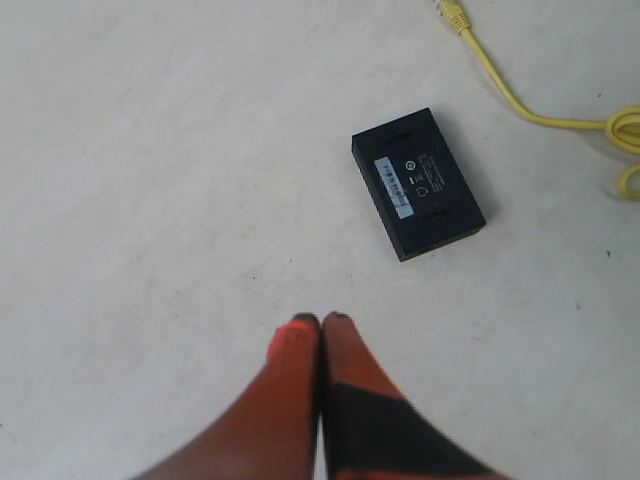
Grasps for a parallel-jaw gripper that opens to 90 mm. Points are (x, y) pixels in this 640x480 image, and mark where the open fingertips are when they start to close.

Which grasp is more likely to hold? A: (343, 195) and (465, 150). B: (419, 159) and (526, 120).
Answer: A

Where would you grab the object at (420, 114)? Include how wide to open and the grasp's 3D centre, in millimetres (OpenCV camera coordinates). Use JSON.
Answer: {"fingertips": [[357, 209], [466, 167]], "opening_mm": 74, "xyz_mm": [58, -18, 309]}

